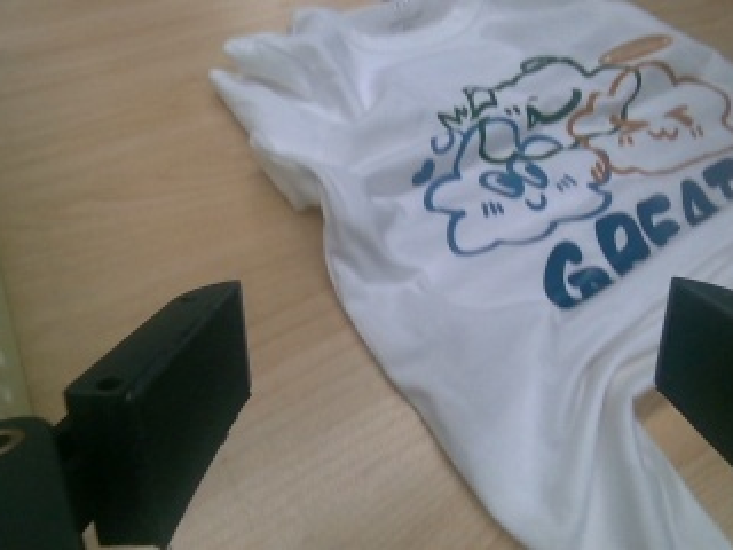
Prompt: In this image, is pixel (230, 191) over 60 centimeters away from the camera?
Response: nope

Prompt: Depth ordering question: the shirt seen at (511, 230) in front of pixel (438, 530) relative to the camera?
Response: nope

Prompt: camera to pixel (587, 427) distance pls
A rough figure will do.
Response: approximately 19 centimeters

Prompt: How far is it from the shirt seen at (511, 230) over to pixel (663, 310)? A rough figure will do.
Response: approximately 8 centimeters

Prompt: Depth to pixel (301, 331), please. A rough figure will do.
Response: approximately 21 centimeters

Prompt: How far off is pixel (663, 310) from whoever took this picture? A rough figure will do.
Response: approximately 21 centimeters

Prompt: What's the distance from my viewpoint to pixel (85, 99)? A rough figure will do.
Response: approximately 29 centimeters

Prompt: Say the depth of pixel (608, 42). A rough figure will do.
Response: approximately 32 centimeters

